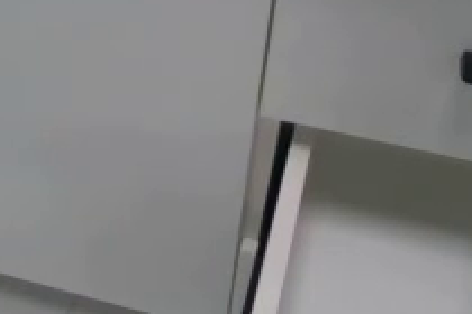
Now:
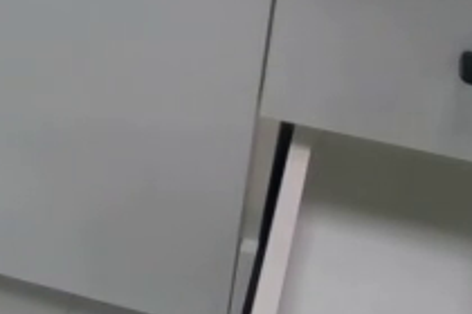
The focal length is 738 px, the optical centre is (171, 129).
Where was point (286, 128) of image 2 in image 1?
[287, 128]
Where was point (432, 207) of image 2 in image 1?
[433, 207]
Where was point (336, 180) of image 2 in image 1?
[337, 180]
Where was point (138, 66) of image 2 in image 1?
[138, 66]
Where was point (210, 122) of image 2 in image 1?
[210, 122]
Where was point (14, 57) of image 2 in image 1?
[14, 57]
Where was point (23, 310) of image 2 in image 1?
[23, 310]
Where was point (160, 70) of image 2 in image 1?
[161, 70]
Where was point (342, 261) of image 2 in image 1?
[343, 261]
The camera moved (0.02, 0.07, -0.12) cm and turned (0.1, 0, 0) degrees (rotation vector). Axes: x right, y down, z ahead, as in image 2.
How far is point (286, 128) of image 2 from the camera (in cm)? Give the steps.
In image 1: (287, 128)
Lens distortion: small
With the camera's turn undone = (287, 128) rotated by (-0.1, 0, 0) degrees = (287, 129)
Disparity in x = 287 - 286 = 1 px, too small to triangulate
Estimated depth ≈ 67.9 cm
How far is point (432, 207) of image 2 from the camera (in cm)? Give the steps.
In image 1: (433, 207)
Lens distortion: small
With the camera's turn undone = (433, 207) rotated by (-0.1, 0, 0) degrees = (433, 208)
Disparity in x = 433 - 432 = 1 px, too small to triangulate
Estimated depth ≈ 79.3 cm
